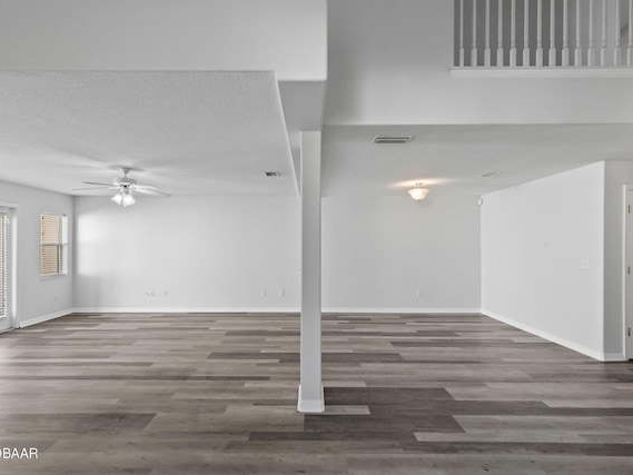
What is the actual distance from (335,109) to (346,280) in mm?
5267

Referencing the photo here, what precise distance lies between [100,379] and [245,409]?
5.90ft

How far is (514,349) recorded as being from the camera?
5.33 m

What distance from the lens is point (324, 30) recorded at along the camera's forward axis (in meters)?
2.26

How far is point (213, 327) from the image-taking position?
21.4 ft

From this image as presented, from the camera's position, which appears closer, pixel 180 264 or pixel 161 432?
pixel 161 432

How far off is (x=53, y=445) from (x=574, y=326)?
5999 mm

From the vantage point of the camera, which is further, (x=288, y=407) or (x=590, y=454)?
(x=288, y=407)

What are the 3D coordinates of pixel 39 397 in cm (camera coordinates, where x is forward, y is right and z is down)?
(351, -260, 150)

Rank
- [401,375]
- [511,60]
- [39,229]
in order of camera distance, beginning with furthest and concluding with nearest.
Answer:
[39,229], [401,375], [511,60]

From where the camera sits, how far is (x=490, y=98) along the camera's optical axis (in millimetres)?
3288

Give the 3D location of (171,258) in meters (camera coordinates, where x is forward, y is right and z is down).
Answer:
(7.98, -3.05, 0.44)

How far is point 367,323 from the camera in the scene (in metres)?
7.02

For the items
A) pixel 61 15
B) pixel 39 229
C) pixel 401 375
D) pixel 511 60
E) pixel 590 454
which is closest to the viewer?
pixel 61 15

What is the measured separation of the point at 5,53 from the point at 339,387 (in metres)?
3.69

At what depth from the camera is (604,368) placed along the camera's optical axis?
14.9 feet

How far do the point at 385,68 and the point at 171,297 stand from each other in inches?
257

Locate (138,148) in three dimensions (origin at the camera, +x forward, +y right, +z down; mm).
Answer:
(4054, -1911, -954)

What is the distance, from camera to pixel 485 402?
355 centimetres

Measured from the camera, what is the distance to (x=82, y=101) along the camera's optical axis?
269cm

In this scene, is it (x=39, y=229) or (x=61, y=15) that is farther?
(x=39, y=229)

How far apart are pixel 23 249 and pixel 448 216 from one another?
26.3ft

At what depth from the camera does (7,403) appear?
338cm
